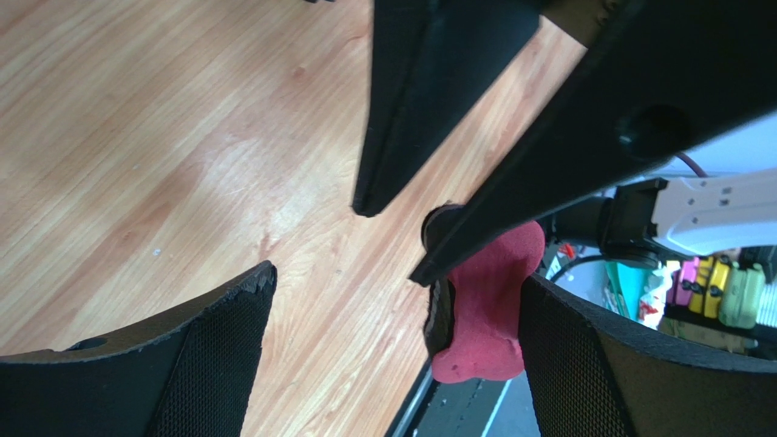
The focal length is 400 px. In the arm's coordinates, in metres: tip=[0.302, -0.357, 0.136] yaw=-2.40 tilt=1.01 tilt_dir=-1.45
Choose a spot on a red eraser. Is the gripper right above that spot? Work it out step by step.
Red eraser: at (488, 301)
Where the gripper would land: (391, 272)
Gap right in the image ≈ 0.013 m
Gap up in the image ≈ -0.005 m
Image right, in the arm's axes = (cos(yaw), sin(yaw)) = (cos(-2.40), sin(-2.40)) = (-0.737, -0.675)
Image up, in the arm's axes = (-sin(yaw), cos(yaw)) = (0.675, -0.737)
Move = gap right * image right + gap up * image up = 0.013 * (-0.737, -0.675) + (-0.005) * (0.675, -0.737) = (-0.013, -0.005) m
New position = tip + move = (0.302, -0.357) + (-0.013, -0.005) = (0.289, -0.362) m
Length of the move = sqrt((-0.013)^2 + (-0.005)^2) = 0.014 m
Lined up (within 0.02 m)? 0.014 < 0.02, so yes
